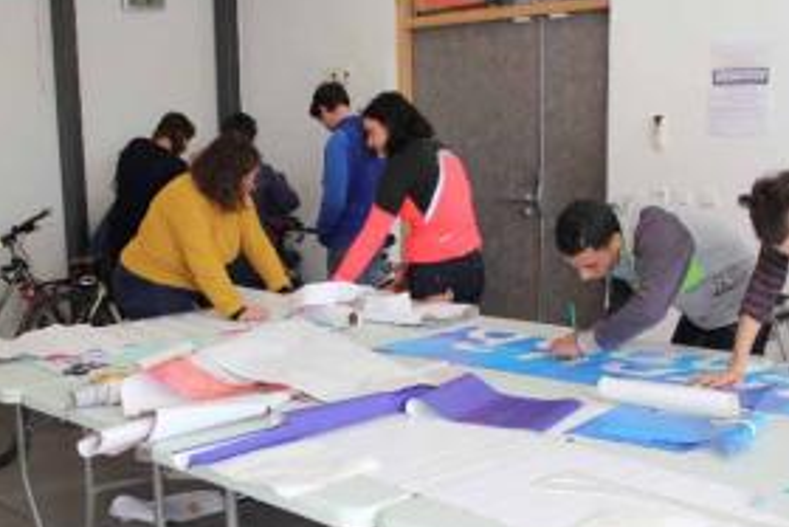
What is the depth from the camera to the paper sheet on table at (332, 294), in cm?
369.5
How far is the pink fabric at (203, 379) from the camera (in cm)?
261.5
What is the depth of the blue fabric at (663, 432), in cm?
227.9
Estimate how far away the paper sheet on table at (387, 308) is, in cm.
356.6
